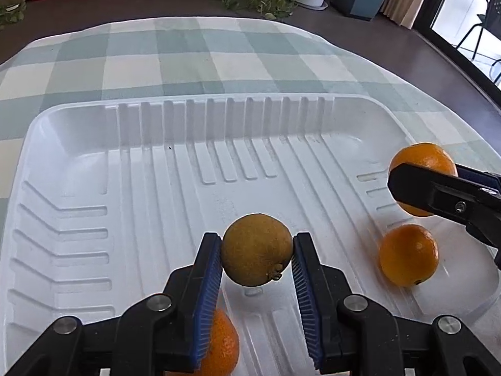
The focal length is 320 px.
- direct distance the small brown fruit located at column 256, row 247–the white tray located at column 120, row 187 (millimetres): 110
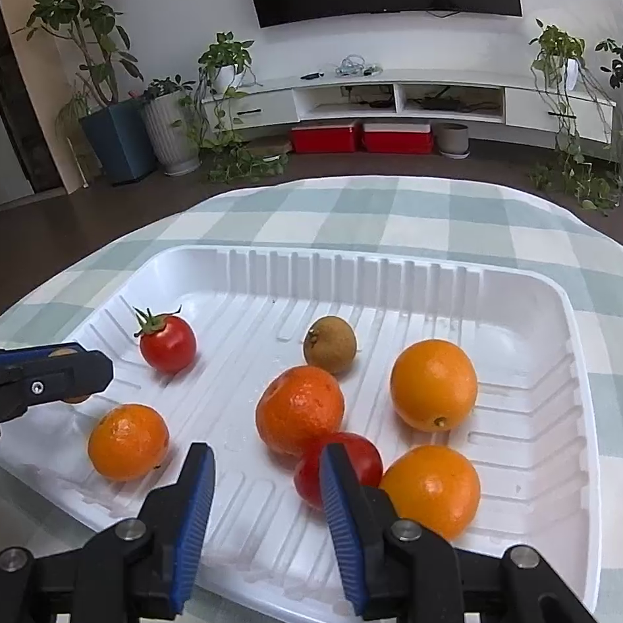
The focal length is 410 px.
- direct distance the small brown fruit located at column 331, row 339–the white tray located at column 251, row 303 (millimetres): 90
